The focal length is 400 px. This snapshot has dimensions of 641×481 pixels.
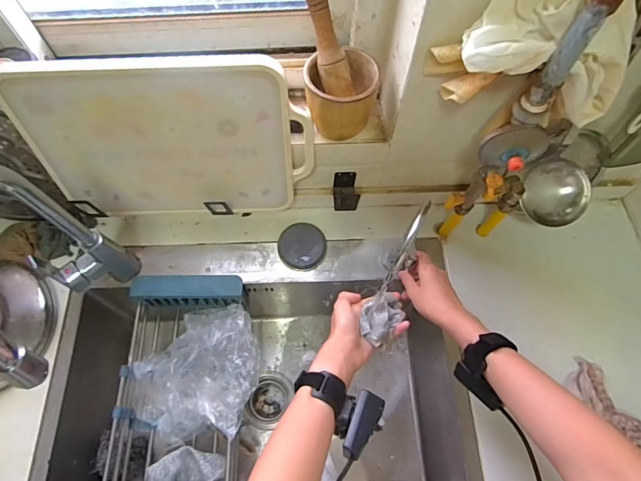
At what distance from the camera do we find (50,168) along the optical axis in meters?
0.600

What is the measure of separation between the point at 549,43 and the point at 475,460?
1.770 feet

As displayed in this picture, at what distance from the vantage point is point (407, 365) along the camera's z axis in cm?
82.9

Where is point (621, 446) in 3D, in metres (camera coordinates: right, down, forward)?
(0.263, 0.181, 0.365)

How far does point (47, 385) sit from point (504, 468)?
27.70 inches

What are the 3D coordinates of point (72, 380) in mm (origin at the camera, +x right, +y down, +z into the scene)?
(-407, 228, 638)

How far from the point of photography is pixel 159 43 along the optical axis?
633mm

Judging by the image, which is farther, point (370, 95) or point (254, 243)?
point (254, 243)

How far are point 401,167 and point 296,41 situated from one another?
0.266m

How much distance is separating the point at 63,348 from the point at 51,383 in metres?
0.055

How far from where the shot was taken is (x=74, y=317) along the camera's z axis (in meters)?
0.663

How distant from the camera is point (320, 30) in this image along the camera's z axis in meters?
0.526

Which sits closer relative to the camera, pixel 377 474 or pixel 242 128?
pixel 242 128

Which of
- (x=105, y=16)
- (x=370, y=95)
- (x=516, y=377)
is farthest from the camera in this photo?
(x=105, y=16)

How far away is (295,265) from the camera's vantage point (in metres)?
0.702

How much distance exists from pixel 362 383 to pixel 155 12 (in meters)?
0.756

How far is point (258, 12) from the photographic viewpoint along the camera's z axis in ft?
1.995

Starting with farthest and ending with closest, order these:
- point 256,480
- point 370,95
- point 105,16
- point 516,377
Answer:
point 105,16, point 370,95, point 516,377, point 256,480

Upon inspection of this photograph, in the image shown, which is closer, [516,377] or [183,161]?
[516,377]

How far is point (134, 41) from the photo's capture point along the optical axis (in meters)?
0.626

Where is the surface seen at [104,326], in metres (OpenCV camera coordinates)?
(-0.428, 0.169, 0.778)

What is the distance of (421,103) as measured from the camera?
538 mm

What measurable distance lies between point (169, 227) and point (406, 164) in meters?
0.436
